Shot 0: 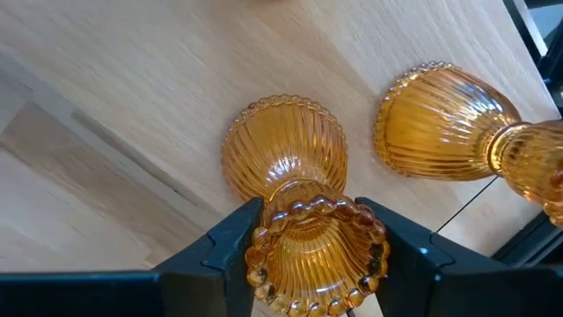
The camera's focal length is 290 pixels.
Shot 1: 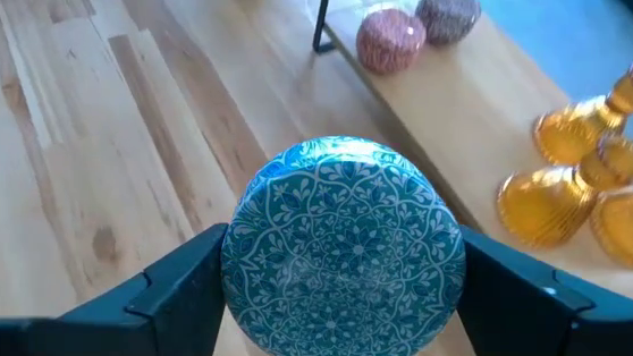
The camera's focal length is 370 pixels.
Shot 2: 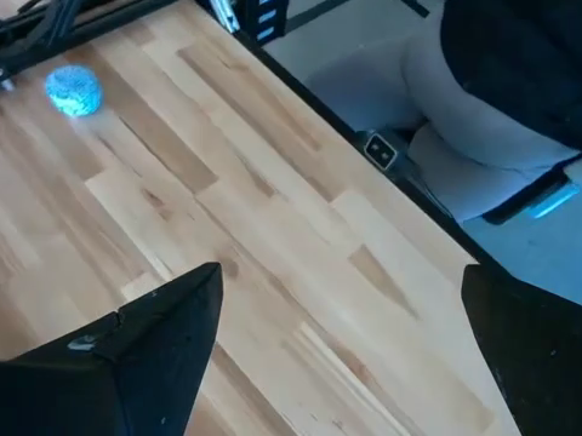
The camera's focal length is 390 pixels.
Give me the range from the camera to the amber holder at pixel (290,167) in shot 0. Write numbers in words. Twelve centimetres
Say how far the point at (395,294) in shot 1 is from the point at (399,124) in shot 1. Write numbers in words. Twenty-eight centimetres
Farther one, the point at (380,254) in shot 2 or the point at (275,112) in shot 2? The point at (275,112) in shot 2
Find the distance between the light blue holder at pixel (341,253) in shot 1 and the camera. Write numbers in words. Nine centimetres
